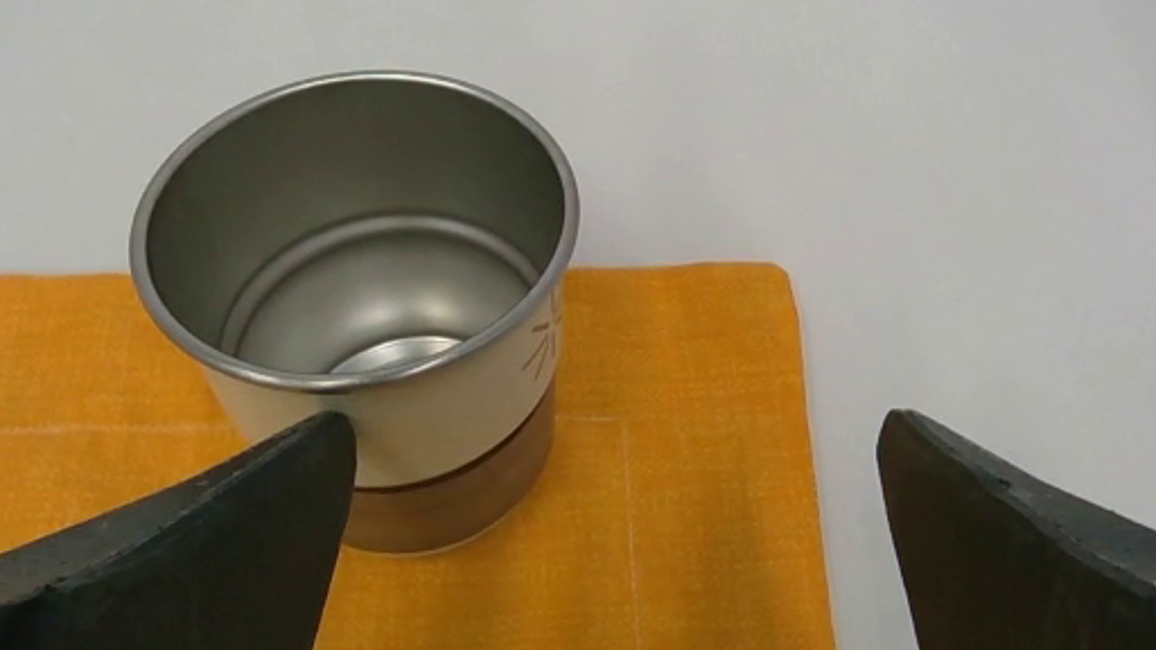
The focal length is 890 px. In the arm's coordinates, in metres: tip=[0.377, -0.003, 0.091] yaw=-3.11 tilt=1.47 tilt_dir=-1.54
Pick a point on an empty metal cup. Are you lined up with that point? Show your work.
Empty metal cup: pixel (357, 296)
Spot straight below the gripper: (606, 572)
Gap right in the picture ≈ -0.058 m
Gap up in the picture ≈ 0.050 m
Picture right, in the arm's axes = (cos(yaw), sin(yaw)) = (cos(-3.11), sin(-3.11)) = (-1.000, -0.032)
Picture up, in the arm's axes = (-sin(yaw), cos(yaw)) = (0.032, -1.000)
Move = gap right * picture right + gap up * picture up = -0.058 * (-1.000, -0.032) + 0.050 * (0.032, -1.000) = (0.060, -0.048) m
New position = tip + move = (0.377, -0.003) + (0.060, -0.048) = (0.437, -0.051) m
Distance to move = sqrt(0.060^2 + (-0.048)^2) = 0.077 m
Lined up (within 0.02 m)? 0.077 >= 0.02, so no
